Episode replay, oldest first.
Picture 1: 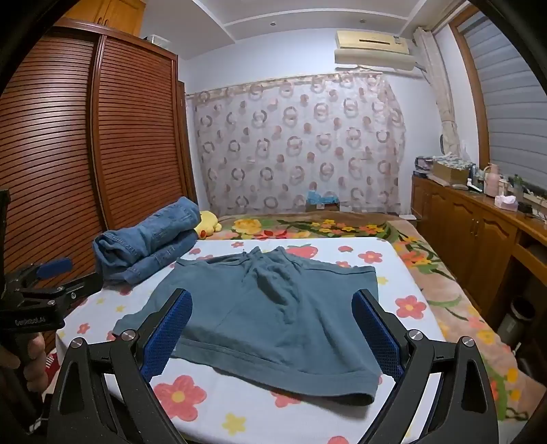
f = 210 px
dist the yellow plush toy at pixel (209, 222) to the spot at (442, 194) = 1.72 m
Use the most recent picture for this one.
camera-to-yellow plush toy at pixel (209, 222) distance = 1.30 m
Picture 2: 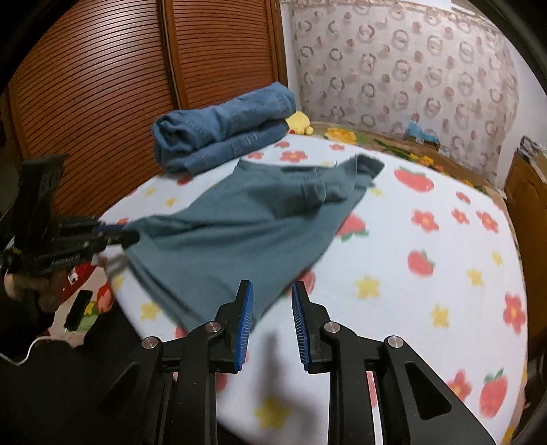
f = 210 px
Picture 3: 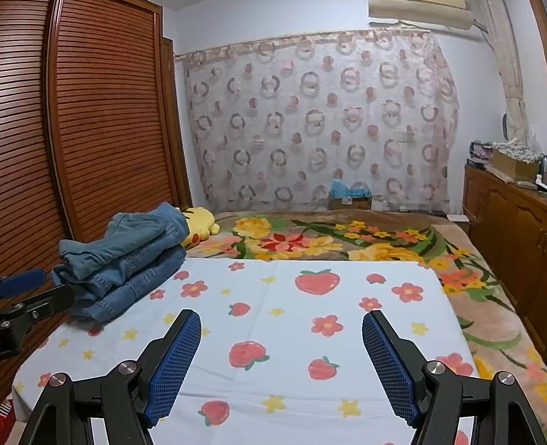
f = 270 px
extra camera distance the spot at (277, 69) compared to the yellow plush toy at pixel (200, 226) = 0.65 m
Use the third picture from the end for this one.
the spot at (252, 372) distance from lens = 0.20 m
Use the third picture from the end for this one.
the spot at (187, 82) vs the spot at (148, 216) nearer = the spot at (148, 216)
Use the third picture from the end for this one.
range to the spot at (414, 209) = 1.80 m
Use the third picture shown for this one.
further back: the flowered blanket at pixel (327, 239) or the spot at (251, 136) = the spot at (251, 136)
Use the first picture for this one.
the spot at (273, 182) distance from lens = 2.13 m
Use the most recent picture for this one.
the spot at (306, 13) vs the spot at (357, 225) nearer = the spot at (357, 225)
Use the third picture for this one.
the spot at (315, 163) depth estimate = 2.02 m
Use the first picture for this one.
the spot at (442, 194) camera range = 1.26 m
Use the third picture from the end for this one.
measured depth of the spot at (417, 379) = 0.04 m
